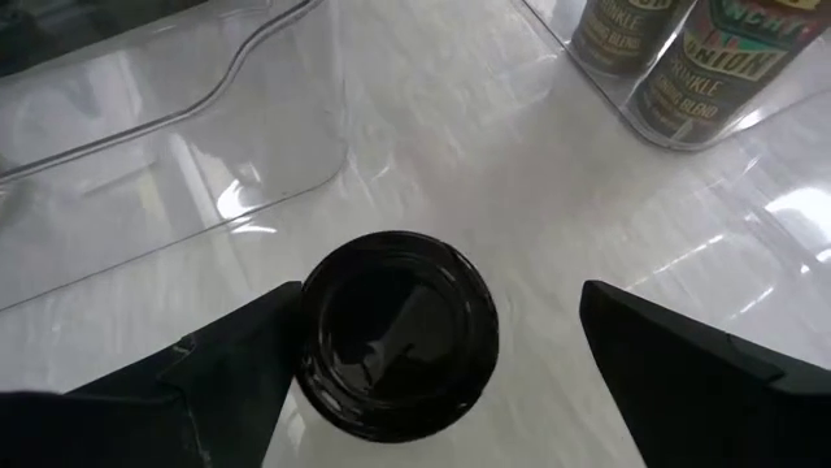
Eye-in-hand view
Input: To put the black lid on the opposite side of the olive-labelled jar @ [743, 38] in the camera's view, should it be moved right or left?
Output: Right
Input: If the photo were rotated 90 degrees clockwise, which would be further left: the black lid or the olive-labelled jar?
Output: The black lid
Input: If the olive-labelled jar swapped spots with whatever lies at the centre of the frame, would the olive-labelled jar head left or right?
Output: Left
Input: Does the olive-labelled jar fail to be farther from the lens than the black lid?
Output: No
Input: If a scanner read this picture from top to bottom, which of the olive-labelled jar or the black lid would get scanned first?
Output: The olive-labelled jar
